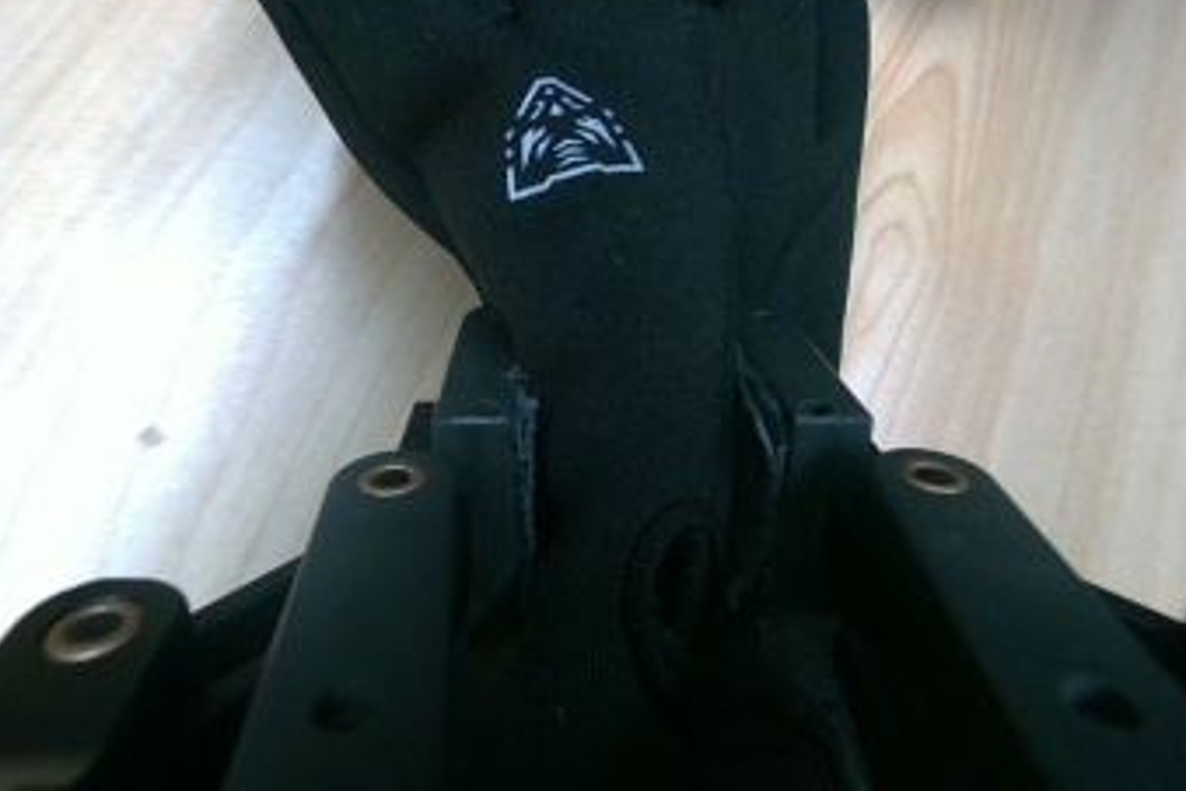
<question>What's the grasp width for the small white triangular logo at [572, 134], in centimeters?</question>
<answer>1.5 cm</answer>
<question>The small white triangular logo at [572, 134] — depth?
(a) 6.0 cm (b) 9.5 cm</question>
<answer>(b)</answer>
